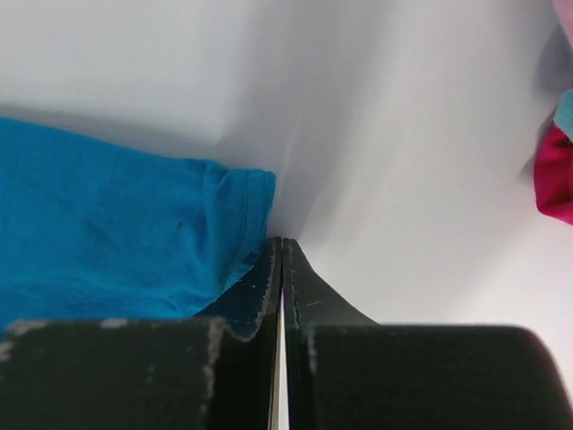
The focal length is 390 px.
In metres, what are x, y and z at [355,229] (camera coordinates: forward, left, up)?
(0.147, -0.026, -0.005)

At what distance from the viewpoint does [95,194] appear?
14.9 centimetres

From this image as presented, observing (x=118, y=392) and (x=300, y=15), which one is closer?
(x=118, y=392)

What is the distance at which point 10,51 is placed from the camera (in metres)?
0.107

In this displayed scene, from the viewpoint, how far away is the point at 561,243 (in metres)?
0.163

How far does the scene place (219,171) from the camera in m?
0.132

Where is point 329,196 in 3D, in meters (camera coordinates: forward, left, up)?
(0.139, -0.015, 0.006)

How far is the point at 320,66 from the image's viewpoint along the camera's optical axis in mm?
119

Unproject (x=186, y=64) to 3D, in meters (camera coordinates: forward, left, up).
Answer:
(0.114, 0.030, 0.045)

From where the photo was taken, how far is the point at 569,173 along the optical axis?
5.04 inches

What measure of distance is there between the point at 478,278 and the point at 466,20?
0.339 ft

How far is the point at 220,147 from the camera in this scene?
12.7cm

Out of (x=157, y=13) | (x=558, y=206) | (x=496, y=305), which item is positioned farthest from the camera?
(x=496, y=305)

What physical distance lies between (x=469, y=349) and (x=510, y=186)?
12.8 centimetres

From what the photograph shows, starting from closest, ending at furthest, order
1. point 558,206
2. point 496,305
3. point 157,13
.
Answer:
point 157,13
point 558,206
point 496,305

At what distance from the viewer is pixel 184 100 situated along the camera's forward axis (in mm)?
119

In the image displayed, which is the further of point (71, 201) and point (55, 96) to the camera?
point (71, 201)

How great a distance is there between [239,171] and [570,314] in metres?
0.175

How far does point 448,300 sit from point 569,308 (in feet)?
0.214

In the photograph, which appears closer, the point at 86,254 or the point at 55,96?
the point at 55,96

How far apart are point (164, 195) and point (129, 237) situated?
2.6 centimetres

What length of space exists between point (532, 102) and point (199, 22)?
0.369ft

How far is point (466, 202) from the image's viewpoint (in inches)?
5.81
